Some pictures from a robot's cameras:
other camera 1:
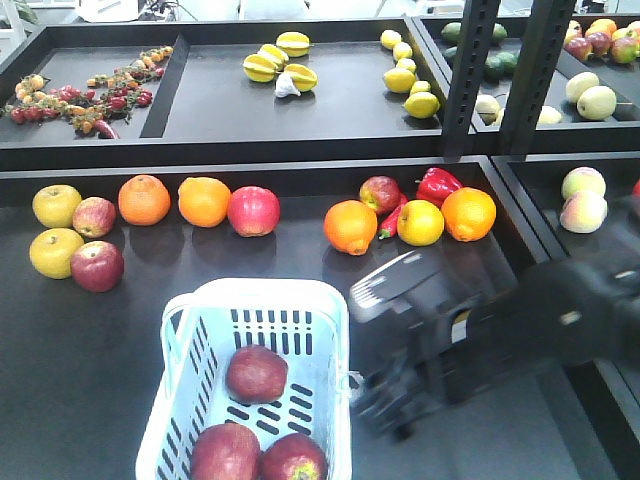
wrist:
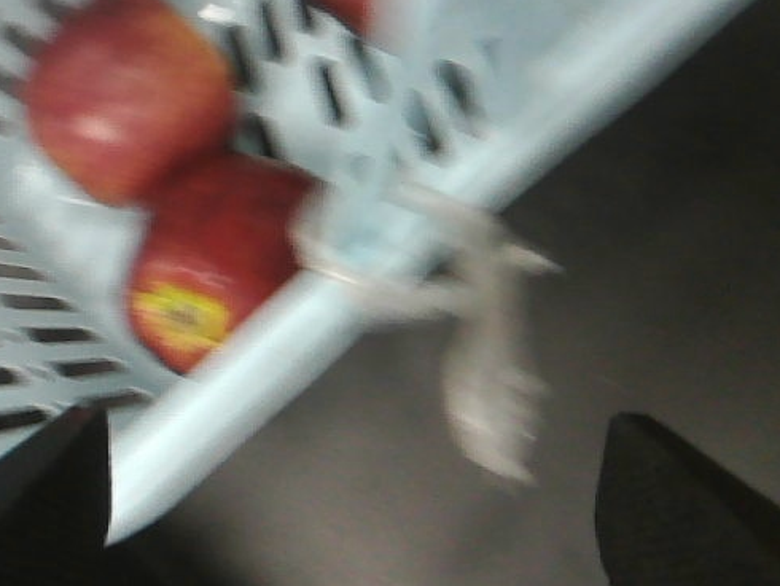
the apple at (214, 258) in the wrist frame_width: 3.0 inches.
